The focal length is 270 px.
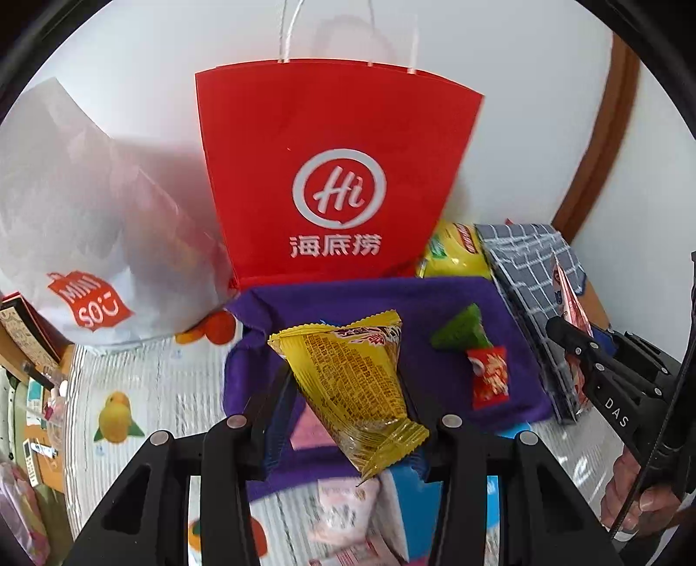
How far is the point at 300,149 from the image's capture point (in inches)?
7.27

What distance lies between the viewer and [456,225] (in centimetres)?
39.9

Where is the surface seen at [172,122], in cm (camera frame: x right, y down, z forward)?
(-19.8, -20.9, 21.0)

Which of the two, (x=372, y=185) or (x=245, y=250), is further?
(x=245, y=250)

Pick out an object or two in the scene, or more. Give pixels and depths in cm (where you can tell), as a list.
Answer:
- green packet [461,333]: 28.3 cm
- purple cloth [392,301]: 33.9 cm
- blue tissue pack [435,505]
- red paper bag [331,183]: 21.7 cm
- white plastic bag [87,227]
- yellow snack packet [353,383]: 9.5 cm

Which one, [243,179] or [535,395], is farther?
[535,395]

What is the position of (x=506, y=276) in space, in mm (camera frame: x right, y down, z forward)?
(230, -37, 324)

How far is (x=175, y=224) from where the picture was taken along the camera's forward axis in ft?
0.741

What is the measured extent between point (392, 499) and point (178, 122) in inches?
17.13

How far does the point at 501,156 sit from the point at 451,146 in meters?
0.253

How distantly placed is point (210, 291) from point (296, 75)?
0.245 m

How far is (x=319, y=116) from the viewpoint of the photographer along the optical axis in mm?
164

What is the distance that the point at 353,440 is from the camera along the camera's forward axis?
0.292ft

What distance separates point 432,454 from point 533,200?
0.595 m

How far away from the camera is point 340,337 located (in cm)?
11.4

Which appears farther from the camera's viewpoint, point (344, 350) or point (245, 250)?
point (245, 250)

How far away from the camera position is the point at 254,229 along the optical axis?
0.787 feet

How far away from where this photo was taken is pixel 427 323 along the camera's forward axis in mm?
328
